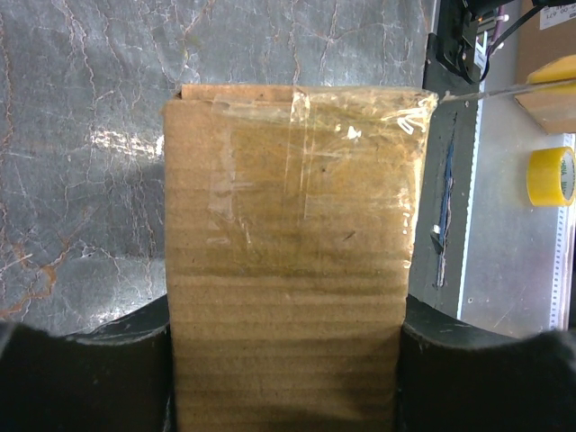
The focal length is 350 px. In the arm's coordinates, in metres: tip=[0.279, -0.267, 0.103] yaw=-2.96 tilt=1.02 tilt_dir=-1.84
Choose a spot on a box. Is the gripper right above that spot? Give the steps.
Box: at (292, 184)
Going straight down, the gripper lands at: (202, 246)
Offset right in the image ≈ -0.045 m, after correcting for the viewing angle (in raw pixels, the point is right of the landing spot)
Offset up in the image ≈ 0.025 m
Image right, in the arm's axes = (cos(yaw), sin(yaw)) = (cos(-2.96), sin(-2.96)) = (-0.984, -0.181)
Image up, in the arm's axes = (-sin(yaw), cos(yaw)) = (0.181, -0.984)
Move = offset right × image right + offset up × image up = -0.045 × (-0.984, -0.181) + 0.025 × (0.181, -0.984) = (0.049, -0.016) m
Goal = tip + move = (0.279, -0.267) + (0.049, -0.016) = (0.328, -0.283) m
Length of the move = √(0.049² + (-0.016)²) = 0.052 m
Lined up (within 0.02 m)? 0.052 ≥ 0.02, so no
